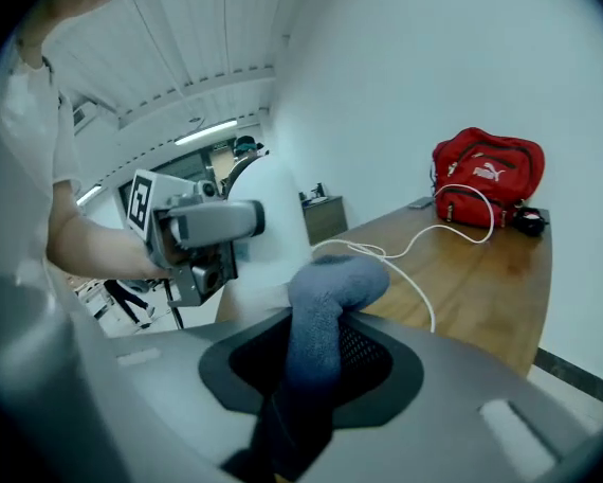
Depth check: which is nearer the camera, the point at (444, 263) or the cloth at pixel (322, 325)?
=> The cloth at pixel (322, 325).
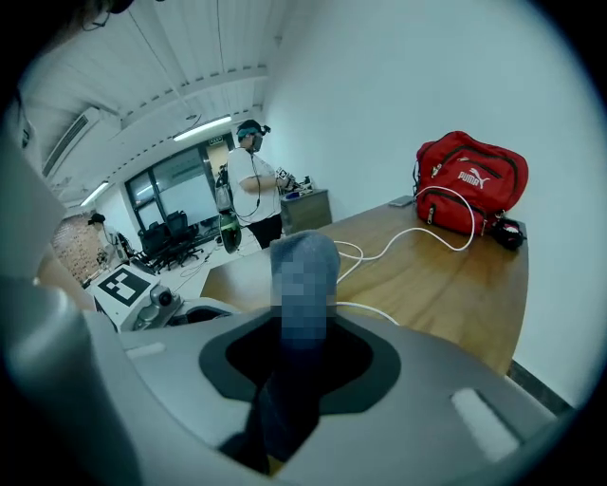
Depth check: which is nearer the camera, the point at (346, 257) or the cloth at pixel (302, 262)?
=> The cloth at pixel (302, 262).
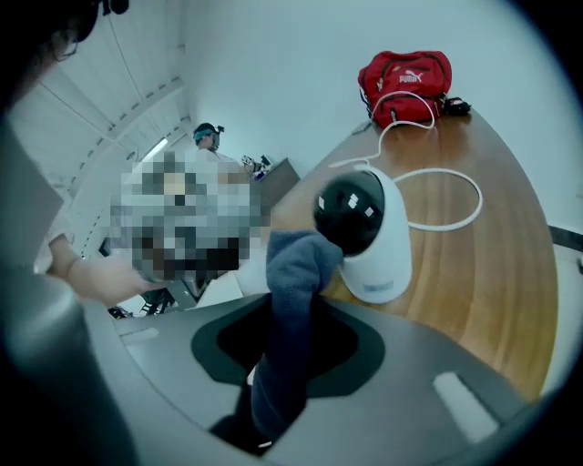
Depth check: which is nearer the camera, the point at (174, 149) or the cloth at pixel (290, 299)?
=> The cloth at pixel (290, 299).
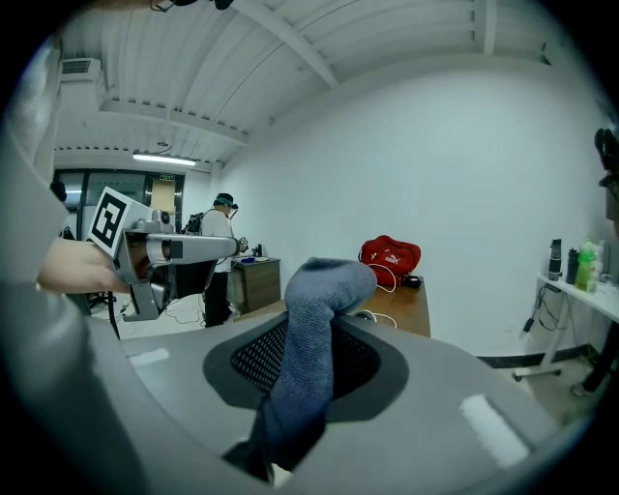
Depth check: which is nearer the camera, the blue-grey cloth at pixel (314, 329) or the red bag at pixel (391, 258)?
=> The blue-grey cloth.
